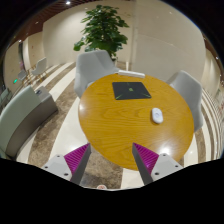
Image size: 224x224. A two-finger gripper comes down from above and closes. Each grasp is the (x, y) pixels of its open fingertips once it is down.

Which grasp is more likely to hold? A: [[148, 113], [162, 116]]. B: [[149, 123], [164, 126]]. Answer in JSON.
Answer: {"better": "A", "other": "slips"}

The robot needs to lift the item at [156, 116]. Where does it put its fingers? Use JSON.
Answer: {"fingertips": [[149, 114], [163, 117]]}

